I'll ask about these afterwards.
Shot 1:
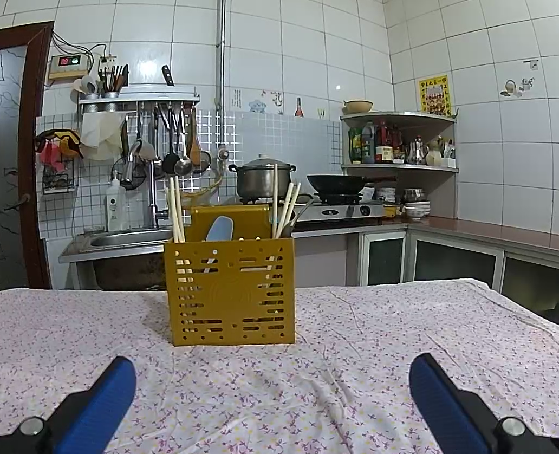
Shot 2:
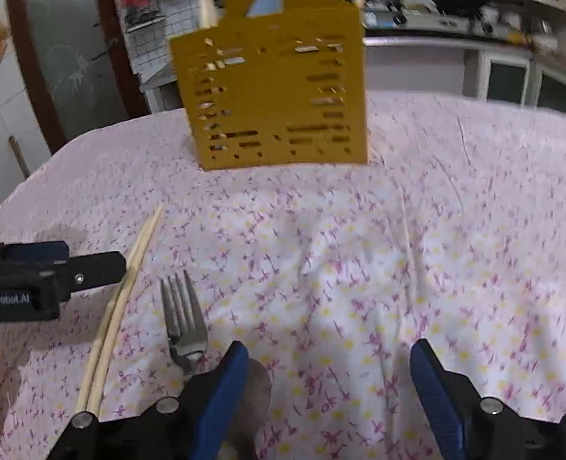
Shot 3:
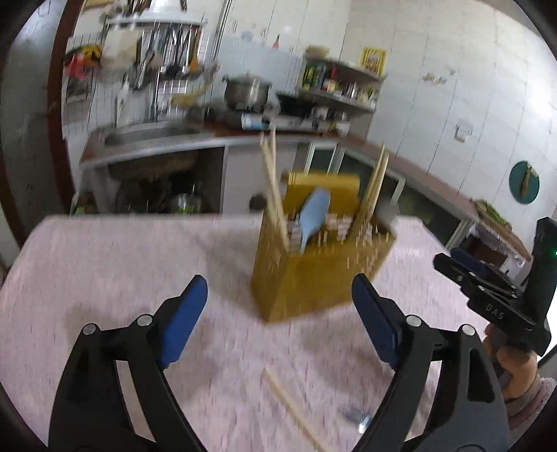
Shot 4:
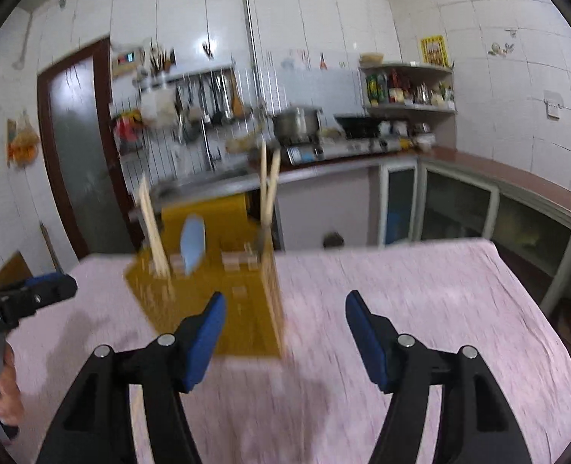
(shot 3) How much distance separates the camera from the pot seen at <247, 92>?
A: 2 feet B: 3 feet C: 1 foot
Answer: B
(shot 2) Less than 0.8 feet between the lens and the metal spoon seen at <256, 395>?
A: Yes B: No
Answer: A
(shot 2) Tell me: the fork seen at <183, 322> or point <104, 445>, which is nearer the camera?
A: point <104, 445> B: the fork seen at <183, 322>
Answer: A
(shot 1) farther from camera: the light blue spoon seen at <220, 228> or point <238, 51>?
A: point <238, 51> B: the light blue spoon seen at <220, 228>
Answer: A
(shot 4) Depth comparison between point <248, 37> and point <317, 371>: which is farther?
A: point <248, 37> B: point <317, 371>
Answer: A
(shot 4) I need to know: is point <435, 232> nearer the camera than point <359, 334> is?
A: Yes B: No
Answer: B
